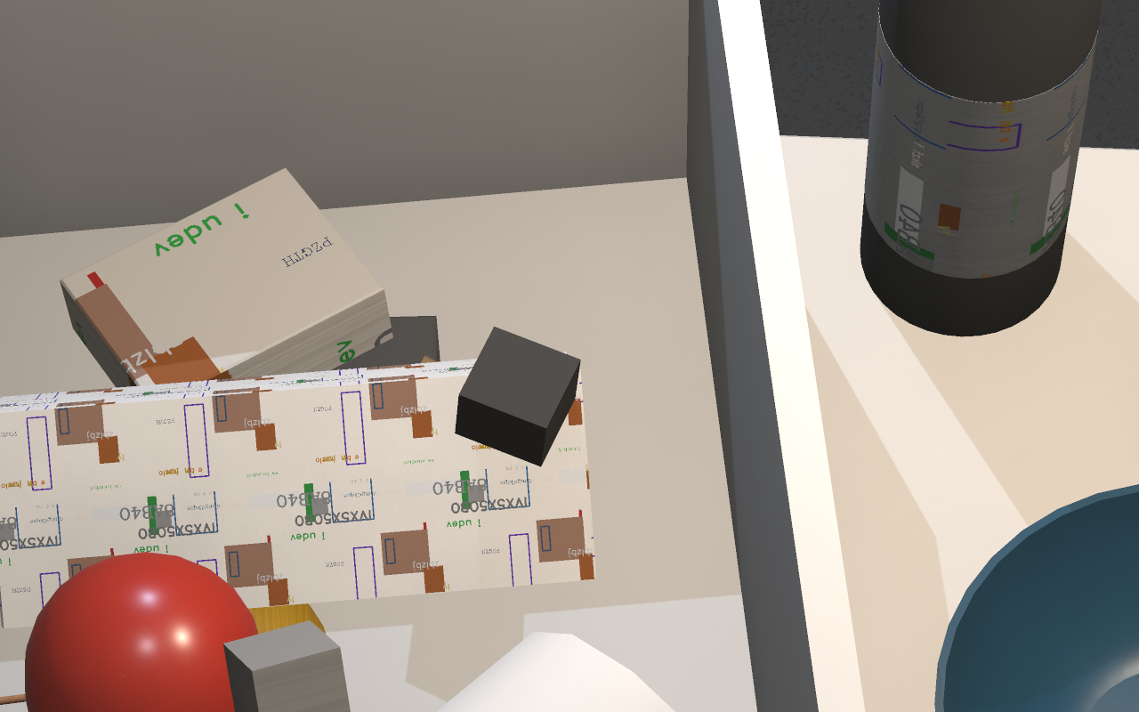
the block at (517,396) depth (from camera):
1.28 m.
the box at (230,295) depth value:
1.41 m.
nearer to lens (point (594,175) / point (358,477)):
Point (358,477).
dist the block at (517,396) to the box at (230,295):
0.17 m.
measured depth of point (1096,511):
1.41 m.
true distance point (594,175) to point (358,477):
0.26 m.
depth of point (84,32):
1.42 m.
